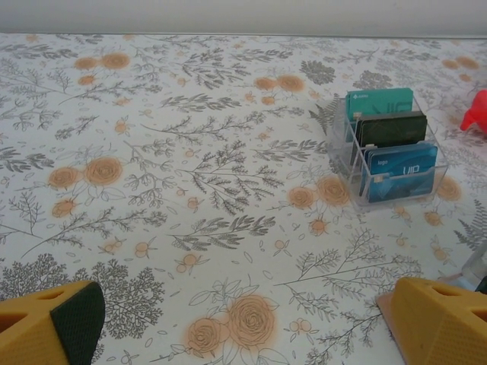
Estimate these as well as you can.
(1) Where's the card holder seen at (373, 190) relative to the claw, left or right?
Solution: right
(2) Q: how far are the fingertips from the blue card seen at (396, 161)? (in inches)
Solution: about 11.6in
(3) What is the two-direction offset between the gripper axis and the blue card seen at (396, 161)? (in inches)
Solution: right 6.6in and down 1.9in
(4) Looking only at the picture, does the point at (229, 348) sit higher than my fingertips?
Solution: no
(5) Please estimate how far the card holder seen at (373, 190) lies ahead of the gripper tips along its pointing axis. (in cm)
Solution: about 22.2cm
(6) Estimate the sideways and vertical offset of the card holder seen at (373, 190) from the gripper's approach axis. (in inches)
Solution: right 5.5in and down 3.0in
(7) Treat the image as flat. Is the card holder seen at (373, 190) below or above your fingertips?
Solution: above
